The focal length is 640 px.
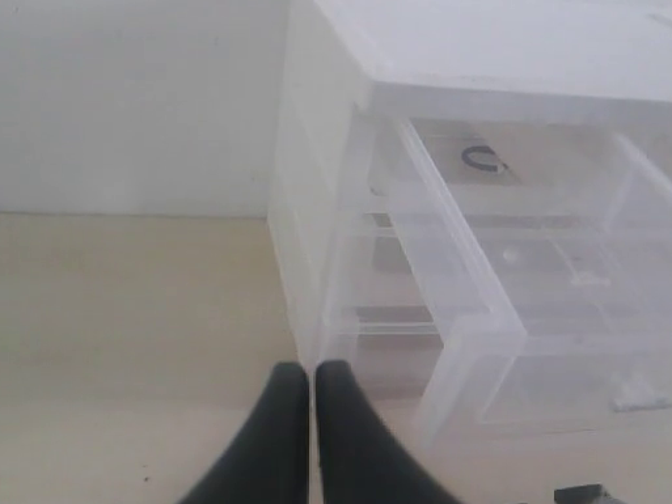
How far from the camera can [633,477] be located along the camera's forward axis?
1.472ft

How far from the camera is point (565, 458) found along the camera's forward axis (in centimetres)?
45.2

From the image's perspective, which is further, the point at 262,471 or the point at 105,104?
the point at 105,104

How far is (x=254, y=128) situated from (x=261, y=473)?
53.7 cm

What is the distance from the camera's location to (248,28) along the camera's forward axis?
1.775ft

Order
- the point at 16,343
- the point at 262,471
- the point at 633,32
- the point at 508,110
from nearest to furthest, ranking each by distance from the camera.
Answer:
1. the point at 262,471
2. the point at 508,110
3. the point at 16,343
4. the point at 633,32

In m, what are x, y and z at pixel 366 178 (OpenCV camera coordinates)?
(0.017, -0.042, 0.372)

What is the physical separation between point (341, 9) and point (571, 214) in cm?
20.4

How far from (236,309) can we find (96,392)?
5.18 inches

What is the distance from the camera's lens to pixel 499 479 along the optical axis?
42.8 centimetres

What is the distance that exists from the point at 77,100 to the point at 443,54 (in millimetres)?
327

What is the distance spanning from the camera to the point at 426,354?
45.5cm

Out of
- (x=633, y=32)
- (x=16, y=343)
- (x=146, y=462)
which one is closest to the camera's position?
(x=146, y=462)

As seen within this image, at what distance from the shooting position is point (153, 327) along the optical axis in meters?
0.493

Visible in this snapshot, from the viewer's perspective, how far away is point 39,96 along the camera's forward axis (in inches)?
21.15

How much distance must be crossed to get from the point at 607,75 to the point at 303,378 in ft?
1.215

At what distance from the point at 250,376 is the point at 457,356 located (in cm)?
20.1

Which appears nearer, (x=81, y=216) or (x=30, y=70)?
(x=30, y=70)

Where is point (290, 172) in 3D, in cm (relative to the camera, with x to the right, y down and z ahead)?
(-3.8, -6.6, 52.6)

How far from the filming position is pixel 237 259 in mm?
586

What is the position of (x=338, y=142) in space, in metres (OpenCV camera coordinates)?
(0.002, -0.065, 0.379)

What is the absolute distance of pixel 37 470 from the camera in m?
0.376

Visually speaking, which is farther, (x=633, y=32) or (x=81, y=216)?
(x=81, y=216)
